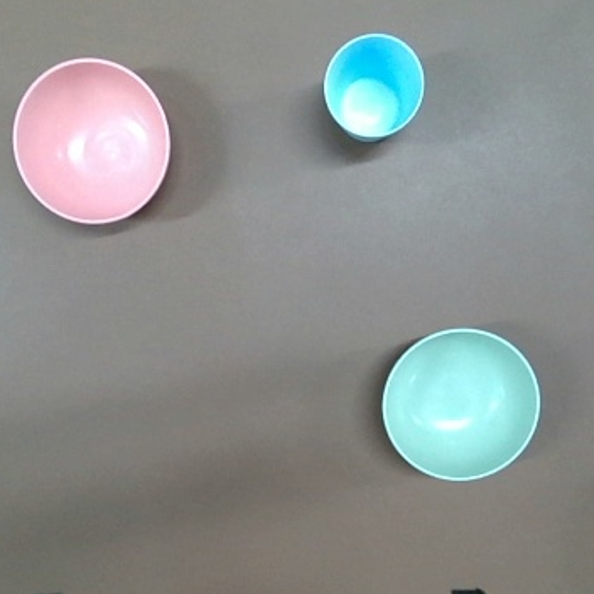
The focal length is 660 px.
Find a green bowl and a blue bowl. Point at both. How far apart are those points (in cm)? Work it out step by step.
Green bowl: pixel (463, 392), depth ~ 61.2 cm
Blue bowl: pixel (373, 81), depth ~ 57.0 cm
Gap across the image ~ 28.8 cm
Depth gap = 61.2 - 57.0 = 4.2 cm
Distance = sqrt(gap across the image**2 + depth gap**2) = sqrt(28.8**2 + 4.2**2) = 29.1 cm
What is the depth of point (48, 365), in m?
0.63
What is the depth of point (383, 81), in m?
0.57
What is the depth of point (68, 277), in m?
0.62
